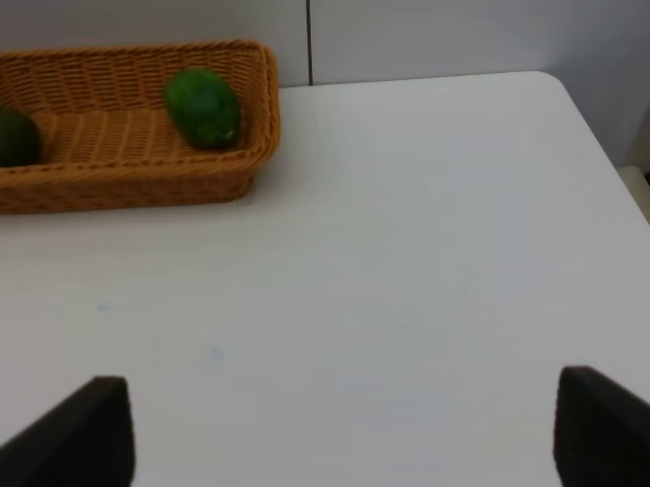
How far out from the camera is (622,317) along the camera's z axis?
1.485ft

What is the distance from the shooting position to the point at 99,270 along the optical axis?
0.495 m

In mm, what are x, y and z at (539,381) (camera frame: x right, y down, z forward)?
(146, 90, 416)

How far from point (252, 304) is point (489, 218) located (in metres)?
0.218

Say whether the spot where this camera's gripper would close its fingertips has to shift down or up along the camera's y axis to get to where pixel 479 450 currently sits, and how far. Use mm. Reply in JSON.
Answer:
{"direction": "down", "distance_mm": 95}

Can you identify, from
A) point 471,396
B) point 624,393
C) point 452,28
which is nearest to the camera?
point 624,393

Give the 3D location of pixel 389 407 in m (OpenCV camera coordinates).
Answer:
(0.043, 0.105, 0.404)

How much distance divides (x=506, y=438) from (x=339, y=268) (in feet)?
0.586

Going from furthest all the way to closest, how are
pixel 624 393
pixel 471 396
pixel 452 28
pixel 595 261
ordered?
pixel 452 28 > pixel 595 261 > pixel 471 396 > pixel 624 393

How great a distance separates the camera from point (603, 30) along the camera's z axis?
26.24 inches

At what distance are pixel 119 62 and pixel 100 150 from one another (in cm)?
9.7

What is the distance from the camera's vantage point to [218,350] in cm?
43.9

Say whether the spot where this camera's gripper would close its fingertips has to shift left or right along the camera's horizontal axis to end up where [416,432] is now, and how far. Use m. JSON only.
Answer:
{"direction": "right", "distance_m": 0.055}

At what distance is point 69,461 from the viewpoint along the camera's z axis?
101 millimetres

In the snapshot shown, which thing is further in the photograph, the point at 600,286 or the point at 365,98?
the point at 365,98

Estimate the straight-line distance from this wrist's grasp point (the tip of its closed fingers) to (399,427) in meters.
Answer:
0.291

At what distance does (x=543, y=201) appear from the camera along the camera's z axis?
543 millimetres

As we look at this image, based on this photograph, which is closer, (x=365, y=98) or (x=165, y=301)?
(x=165, y=301)

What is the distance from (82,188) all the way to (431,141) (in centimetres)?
32.6

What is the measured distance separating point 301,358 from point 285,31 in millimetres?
369

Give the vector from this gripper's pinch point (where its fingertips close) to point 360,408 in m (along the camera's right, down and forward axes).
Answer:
(0.019, 0.075, 0.285)

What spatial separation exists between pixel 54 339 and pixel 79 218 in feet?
0.427

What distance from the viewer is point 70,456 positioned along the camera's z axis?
0.102 metres

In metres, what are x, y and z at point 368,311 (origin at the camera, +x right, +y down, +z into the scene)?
(0.034, 0.048, 0.460)

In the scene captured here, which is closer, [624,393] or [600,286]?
[624,393]

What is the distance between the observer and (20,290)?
482 millimetres

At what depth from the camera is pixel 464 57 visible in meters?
0.677
